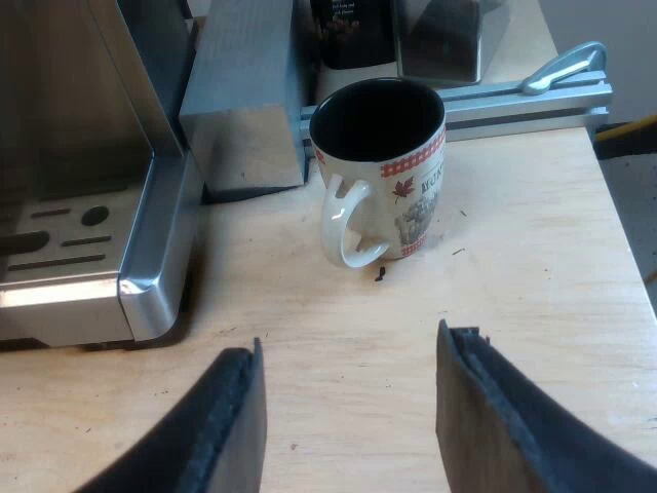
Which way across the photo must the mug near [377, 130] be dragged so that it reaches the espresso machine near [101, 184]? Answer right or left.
left

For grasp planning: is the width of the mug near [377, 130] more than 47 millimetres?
Yes

